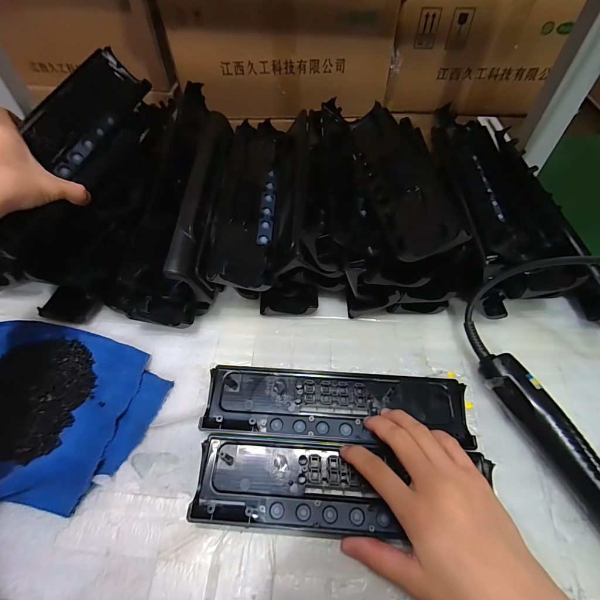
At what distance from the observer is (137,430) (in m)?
0.32

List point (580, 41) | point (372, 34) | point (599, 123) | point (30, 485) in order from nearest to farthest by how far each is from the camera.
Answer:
point (30, 485) → point (580, 41) → point (372, 34) → point (599, 123)

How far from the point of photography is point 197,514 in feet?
0.87

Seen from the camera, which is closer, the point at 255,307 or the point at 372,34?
the point at 255,307

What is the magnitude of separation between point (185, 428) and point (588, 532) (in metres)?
0.35

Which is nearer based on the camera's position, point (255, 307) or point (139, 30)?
point (255, 307)

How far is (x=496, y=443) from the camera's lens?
0.31 m

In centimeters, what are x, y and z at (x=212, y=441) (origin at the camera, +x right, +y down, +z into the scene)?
(-7.9, 12.8, 30.3)

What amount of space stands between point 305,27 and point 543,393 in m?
0.88

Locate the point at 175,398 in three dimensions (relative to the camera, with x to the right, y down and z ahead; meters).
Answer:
(-0.125, 0.099, 0.337)

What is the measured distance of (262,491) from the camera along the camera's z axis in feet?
0.94

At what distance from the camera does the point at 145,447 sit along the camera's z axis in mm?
311

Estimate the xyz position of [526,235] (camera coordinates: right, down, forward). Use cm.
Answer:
(25.2, -7.1, 37.2)

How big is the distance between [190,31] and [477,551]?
103.1 centimetres

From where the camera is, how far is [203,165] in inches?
14.95

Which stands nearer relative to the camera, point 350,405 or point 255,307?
point 350,405

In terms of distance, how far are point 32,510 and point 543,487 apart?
433 millimetres

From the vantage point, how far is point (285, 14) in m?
0.76

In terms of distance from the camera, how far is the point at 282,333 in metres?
0.38

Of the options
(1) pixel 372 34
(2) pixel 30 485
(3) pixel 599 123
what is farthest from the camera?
(3) pixel 599 123

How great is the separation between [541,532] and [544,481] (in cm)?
4.0

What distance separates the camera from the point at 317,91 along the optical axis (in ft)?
2.93

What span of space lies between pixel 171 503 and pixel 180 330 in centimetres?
17.1
